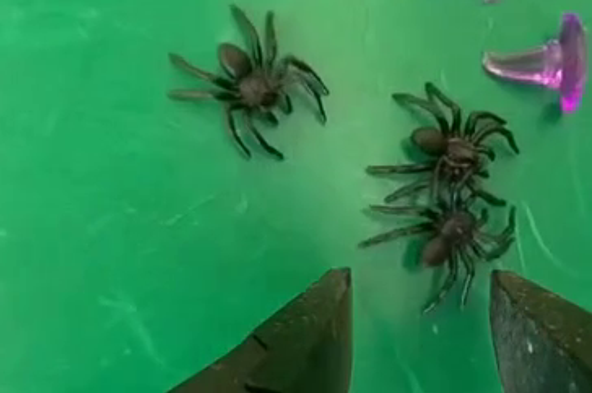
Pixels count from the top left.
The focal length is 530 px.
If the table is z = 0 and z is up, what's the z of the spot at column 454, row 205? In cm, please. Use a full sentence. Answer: Relative to the table, the height of the spot at column 454, row 205 is 0.0 cm.
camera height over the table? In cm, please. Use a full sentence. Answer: The lens's height over the table is 11.5 cm.
